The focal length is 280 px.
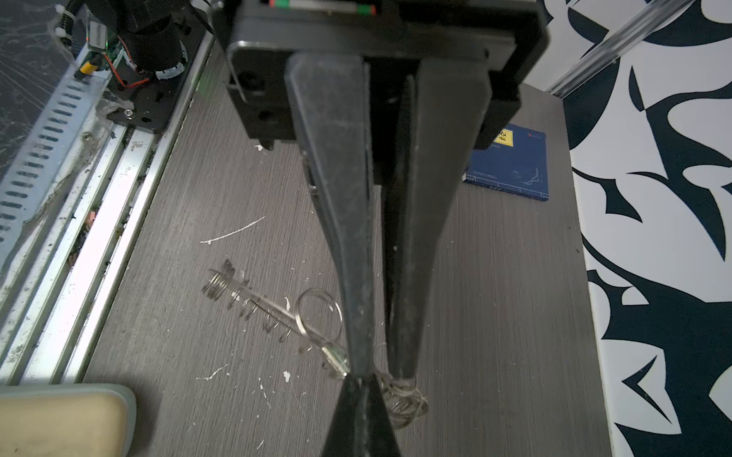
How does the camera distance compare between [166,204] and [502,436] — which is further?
[502,436]

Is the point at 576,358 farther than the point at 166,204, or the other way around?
the point at 576,358

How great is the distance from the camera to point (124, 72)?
0.341 metres

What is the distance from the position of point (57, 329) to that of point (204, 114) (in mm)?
275

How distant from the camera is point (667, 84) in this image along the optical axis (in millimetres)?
503

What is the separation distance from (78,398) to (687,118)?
864 mm

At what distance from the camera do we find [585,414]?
1.454 feet

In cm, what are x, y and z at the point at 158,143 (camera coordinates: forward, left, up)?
(34.7, 26.4, 10.2)

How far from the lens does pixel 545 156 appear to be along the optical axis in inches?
21.76

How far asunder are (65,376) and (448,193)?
0.392m

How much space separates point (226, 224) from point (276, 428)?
22.8cm

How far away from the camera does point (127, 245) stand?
0.304m

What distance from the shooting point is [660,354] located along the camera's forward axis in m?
0.441

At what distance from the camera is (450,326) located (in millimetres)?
407

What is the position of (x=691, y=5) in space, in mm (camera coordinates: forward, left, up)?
(493, -561, 362)

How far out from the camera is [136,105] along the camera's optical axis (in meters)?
0.337

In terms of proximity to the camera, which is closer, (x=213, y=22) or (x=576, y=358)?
(x=213, y=22)
